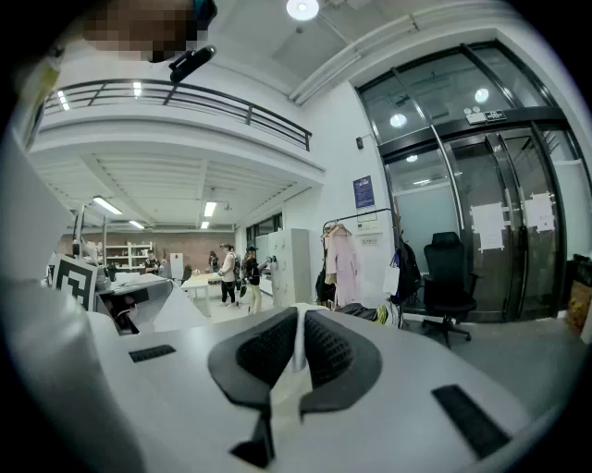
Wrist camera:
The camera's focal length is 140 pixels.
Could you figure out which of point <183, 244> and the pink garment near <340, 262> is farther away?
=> Point <183, 244>.
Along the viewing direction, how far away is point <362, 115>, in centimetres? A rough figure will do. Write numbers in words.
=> One hundred eighty-one centimetres.
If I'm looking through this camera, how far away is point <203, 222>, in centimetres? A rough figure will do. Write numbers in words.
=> Four hundred forty-three centimetres.
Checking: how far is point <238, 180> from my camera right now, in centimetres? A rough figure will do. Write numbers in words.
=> Two hundred sixty-two centimetres.
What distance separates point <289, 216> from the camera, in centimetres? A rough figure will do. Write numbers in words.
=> Three hundred forty-one centimetres.
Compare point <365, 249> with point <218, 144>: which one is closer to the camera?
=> Point <218, 144>.
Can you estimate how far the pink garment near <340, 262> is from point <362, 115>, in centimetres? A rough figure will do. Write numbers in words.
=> Two hundred forty-nine centimetres.
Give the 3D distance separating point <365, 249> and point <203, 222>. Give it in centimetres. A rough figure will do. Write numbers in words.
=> Five hundred fifteen centimetres.
